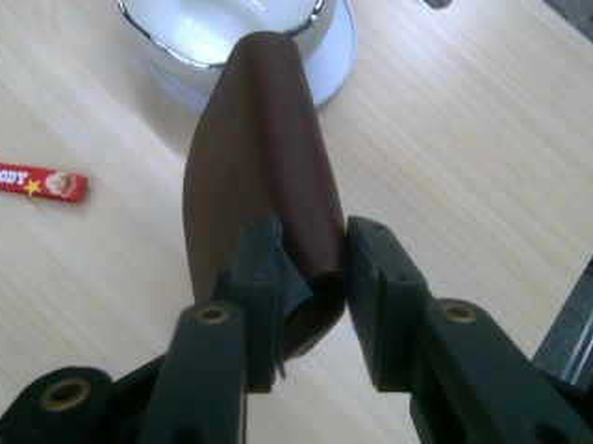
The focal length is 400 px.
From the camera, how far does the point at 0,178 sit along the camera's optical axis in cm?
23.7

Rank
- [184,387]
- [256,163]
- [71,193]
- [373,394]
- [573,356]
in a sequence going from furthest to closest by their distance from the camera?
1. [573,356]
2. [373,394]
3. [71,193]
4. [256,163]
5. [184,387]

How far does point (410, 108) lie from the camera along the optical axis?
328 mm

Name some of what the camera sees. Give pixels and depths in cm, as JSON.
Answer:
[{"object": "brown leather pouch", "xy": [262, 150], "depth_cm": 10.4}]

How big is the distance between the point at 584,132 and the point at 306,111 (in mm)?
357

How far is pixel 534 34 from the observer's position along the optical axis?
0.382 meters

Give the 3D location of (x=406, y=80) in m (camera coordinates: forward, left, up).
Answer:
(0.334, -0.090, 0.116)

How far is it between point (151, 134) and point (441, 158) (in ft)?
0.723

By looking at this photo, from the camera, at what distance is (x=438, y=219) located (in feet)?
1.007

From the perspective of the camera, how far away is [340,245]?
0.090 meters

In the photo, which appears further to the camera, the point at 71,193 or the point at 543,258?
the point at 543,258

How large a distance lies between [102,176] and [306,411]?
0.657 feet

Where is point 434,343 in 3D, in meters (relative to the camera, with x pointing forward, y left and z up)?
(0.066, -0.022, -0.020)

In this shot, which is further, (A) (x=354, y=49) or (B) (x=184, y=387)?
(A) (x=354, y=49)

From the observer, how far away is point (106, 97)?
272 millimetres

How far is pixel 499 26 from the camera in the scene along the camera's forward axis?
0.374m

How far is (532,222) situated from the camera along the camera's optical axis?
32.7 centimetres

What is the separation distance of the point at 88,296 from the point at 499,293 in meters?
0.284
